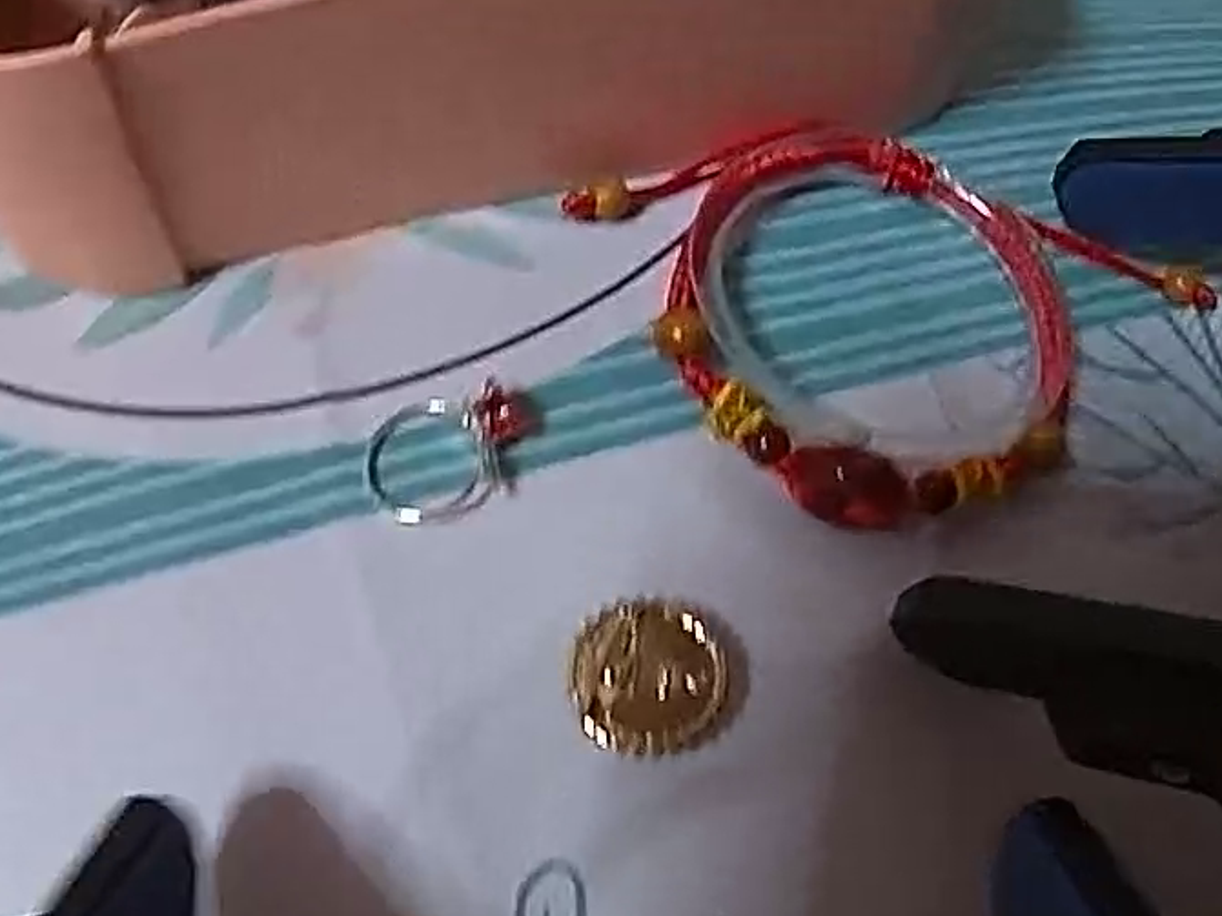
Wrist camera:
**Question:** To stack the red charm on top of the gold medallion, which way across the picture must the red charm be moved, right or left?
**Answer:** Right.

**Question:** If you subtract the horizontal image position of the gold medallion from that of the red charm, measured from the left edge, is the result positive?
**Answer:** No.

